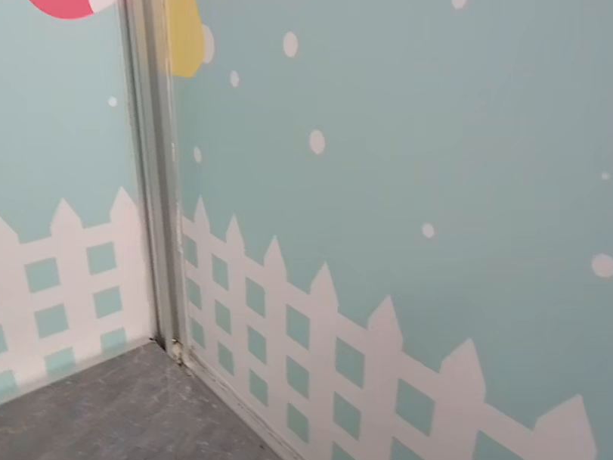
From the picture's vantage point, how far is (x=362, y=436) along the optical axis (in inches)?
15.70

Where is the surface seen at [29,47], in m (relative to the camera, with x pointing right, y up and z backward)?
(-0.245, 0.148, -0.444)

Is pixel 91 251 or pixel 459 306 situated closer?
pixel 459 306

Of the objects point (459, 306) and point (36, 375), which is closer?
point (459, 306)

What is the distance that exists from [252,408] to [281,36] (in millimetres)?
341

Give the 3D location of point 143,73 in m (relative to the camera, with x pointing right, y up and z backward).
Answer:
(-0.159, 0.139, -0.492)

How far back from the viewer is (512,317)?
0.281m

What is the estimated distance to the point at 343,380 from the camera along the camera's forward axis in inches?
15.81

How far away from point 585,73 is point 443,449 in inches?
9.06

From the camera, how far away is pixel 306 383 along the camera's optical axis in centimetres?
44.0

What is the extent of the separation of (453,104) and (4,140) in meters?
0.387

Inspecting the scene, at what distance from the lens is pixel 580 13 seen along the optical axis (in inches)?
8.86

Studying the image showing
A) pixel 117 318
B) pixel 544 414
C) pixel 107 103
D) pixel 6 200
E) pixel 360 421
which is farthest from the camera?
pixel 117 318

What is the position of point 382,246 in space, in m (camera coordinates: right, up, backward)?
(0.049, -0.011, -0.339)

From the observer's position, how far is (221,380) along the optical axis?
0.559 m

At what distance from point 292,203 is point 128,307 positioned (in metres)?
0.276

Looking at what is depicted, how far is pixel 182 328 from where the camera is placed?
584mm

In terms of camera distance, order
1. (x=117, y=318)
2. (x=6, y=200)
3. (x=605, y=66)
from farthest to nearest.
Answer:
1. (x=117, y=318)
2. (x=6, y=200)
3. (x=605, y=66)

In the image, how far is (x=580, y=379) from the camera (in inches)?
10.23

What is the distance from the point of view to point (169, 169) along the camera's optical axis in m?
0.524

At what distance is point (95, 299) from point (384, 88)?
389 mm

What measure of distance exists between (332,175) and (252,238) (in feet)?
0.396

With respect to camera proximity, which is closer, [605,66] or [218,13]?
[605,66]
